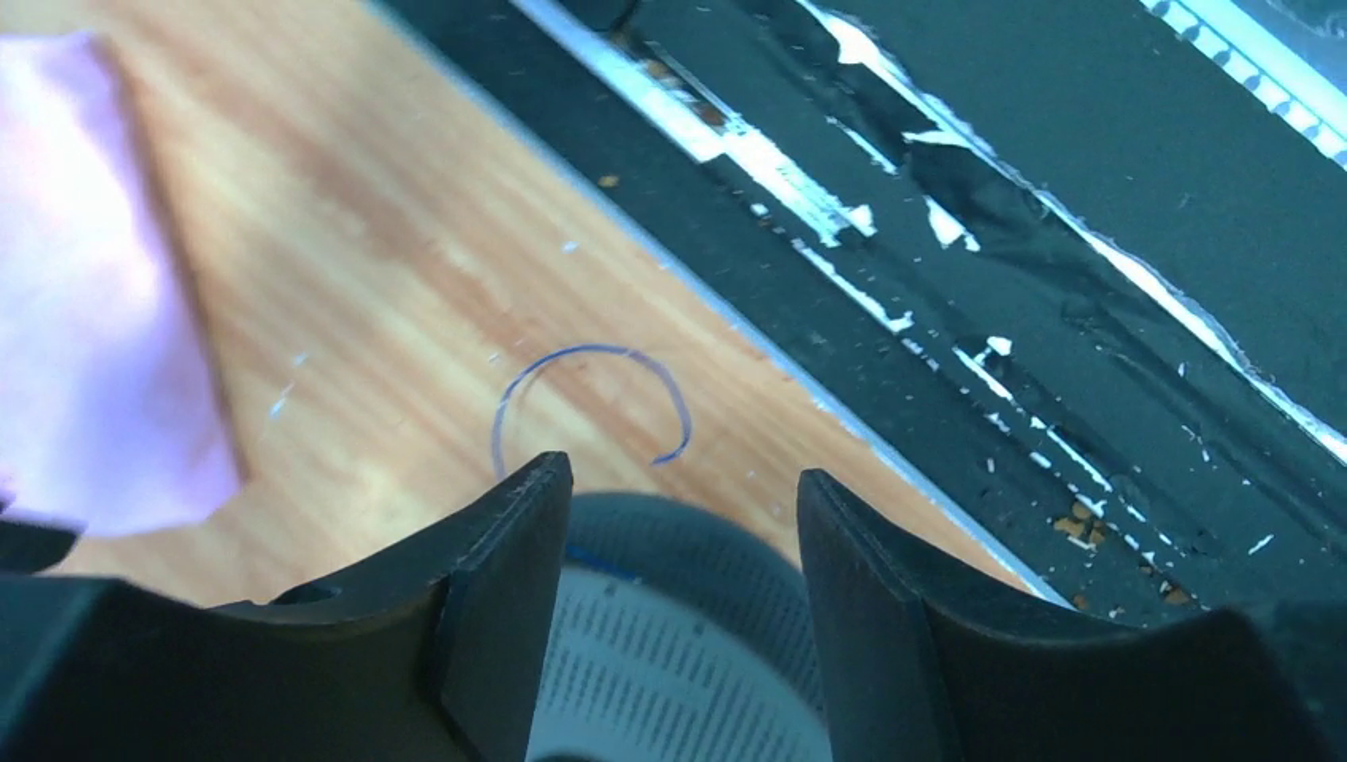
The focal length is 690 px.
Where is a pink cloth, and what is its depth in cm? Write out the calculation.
Pixel: (119, 467)
Edges: (119, 86), (119, 534)
Size in pixels = 534 − 86 = 448 px
True size ≈ 21.0 cm
Distance = focal length × true size ÷ size in pixels = 690 × 21.0 ÷ 448 = 32.3 cm
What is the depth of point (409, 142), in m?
0.271
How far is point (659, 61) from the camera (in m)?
0.238
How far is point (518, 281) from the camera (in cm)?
27.3
